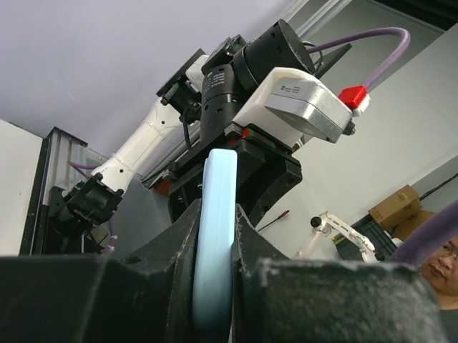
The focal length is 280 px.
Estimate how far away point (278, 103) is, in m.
0.176
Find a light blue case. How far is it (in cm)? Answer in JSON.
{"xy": [212, 291], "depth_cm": 8.0}
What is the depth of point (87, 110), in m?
0.738
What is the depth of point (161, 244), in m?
0.087
